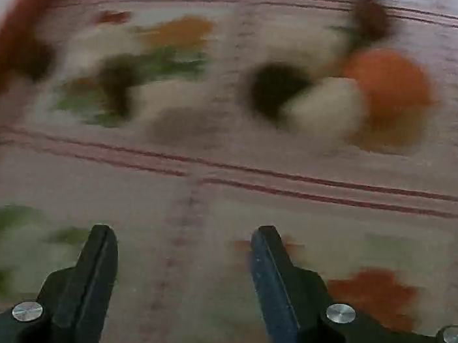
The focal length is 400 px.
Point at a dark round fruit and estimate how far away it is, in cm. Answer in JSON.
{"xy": [278, 82], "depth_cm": 18.3}
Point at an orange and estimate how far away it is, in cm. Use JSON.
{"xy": [394, 85], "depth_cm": 15.1}
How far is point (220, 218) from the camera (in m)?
0.163
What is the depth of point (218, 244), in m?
0.157
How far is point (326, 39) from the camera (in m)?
0.207
